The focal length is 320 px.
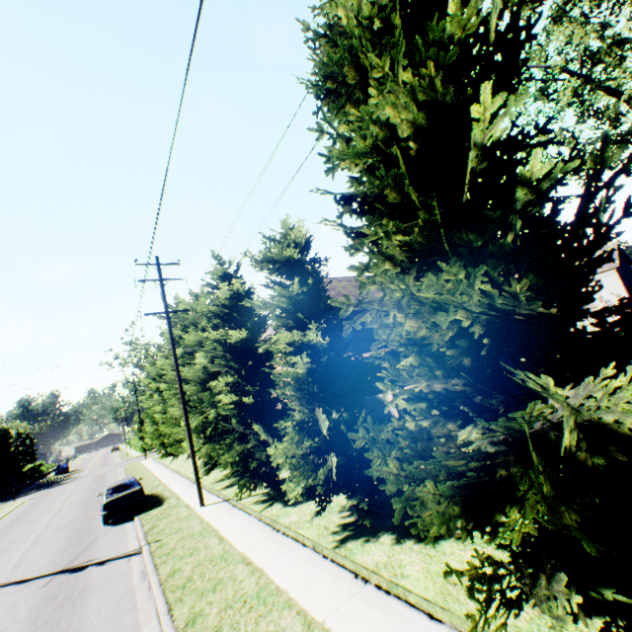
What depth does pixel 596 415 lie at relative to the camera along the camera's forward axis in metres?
3.13

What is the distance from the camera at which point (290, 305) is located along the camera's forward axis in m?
9.47

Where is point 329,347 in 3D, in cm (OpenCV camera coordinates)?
(36, 84, 850)

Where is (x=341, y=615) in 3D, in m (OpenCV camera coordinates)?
(0.43, 5.06, 5.34)

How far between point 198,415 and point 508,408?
656 inches

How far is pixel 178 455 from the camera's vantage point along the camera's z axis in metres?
29.7

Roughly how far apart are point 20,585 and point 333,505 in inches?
440

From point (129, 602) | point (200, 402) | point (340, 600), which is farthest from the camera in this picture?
point (200, 402)

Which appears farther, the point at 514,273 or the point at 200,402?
the point at 200,402

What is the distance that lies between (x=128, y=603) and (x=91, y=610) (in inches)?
42.8

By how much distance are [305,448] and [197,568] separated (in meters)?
4.06

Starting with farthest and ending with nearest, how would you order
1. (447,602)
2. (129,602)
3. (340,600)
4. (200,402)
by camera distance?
(200,402) > (129,602) > (340,600) > (447,602)

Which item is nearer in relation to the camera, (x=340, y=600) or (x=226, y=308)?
(x=340, y=600)

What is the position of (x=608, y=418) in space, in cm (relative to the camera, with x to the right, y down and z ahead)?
(283, 99, 305)

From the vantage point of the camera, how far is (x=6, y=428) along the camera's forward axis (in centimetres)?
4753

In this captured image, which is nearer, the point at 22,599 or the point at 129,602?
the point at 129,602

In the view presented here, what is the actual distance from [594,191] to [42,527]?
92.4 ft

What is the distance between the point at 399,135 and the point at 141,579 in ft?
41.1

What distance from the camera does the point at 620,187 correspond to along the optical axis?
12.6ft

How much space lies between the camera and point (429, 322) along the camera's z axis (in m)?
4.39

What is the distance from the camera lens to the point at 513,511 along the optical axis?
344 cm

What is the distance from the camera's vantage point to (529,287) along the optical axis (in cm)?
409

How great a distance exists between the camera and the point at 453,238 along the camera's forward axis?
13.4ft
